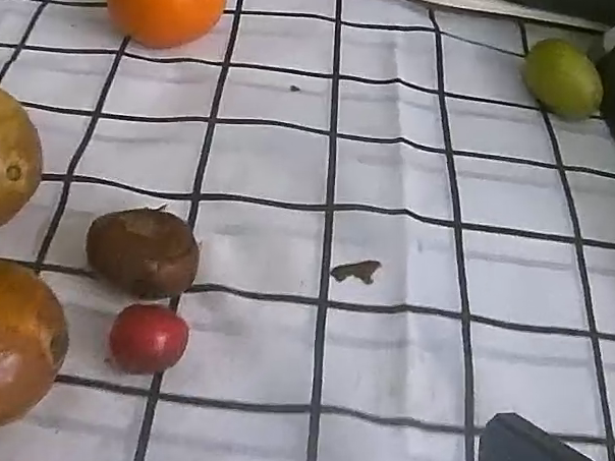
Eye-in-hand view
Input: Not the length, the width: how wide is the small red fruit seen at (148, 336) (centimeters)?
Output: The small red fruit seen at (148, 336): about 2.2 cm.
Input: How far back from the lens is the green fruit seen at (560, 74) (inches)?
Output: Roughly 11.5 in from the viewpoint.
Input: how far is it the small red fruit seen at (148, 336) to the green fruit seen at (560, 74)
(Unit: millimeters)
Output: Approximately 204 mm.
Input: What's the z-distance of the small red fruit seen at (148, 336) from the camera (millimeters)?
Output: I'd estimate 209 mm.
